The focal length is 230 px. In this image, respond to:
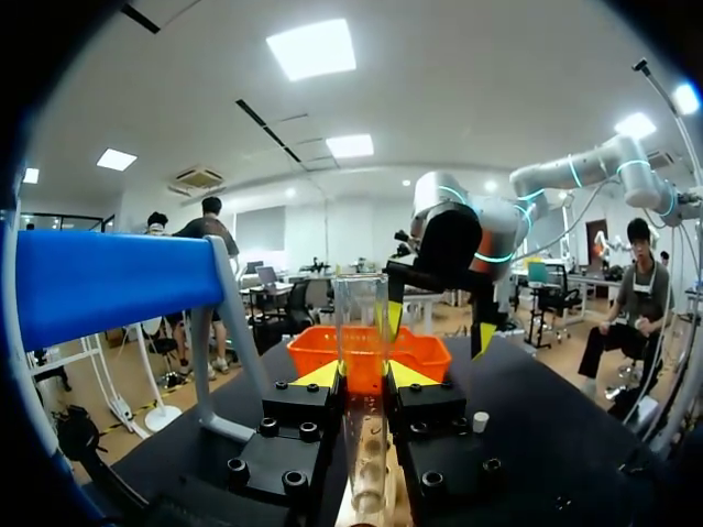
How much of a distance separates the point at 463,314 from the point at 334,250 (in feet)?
9.885

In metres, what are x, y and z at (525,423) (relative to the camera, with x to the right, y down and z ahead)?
(0.250, 0.229, 0.206)

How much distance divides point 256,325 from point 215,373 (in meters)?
0.736

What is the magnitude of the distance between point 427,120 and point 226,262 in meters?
2.856

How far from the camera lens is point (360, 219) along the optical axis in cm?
513.4

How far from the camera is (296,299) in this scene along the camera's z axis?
2411 millimetres

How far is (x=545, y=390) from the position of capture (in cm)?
26.4

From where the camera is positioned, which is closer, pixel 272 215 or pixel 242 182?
pixel 242 182

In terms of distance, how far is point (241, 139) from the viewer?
96.02 inches

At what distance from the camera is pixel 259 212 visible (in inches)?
217.86

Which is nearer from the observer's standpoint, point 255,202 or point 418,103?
point 418,103

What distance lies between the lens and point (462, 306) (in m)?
4.384

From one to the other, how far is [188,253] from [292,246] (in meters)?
5.309

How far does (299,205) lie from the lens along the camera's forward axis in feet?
17.555

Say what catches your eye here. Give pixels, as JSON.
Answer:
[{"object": "clear test tube", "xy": [362, 315]}]

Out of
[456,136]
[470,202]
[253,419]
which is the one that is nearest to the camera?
[253,419]

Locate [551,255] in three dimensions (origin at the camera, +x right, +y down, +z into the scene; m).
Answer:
(4.742, -0.262, 4.053)

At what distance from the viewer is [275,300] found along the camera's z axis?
280.8cm
